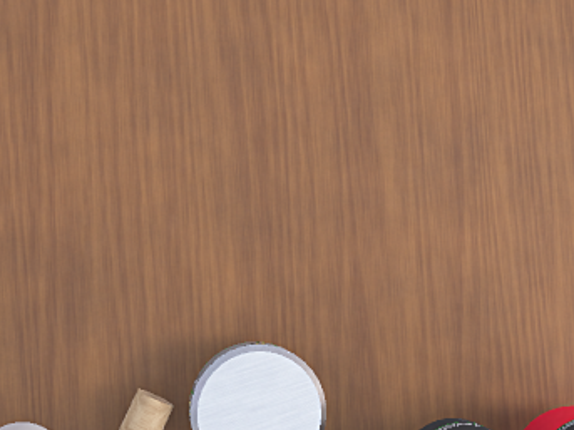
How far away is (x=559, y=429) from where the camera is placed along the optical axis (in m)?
0.634

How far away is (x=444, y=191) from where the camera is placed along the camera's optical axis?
678 millimetres

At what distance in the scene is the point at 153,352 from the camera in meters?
0.646

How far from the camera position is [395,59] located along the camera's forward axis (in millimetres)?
679

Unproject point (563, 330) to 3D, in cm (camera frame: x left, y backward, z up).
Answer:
(-18.5, -68.3, -7.7)

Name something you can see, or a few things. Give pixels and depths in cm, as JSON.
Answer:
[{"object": "can", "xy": [256, 412], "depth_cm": 61.8}]

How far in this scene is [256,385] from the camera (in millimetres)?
619

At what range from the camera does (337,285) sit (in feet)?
2.181

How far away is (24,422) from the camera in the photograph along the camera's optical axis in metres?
0.633

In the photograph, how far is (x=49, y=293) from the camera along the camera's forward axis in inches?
25.20
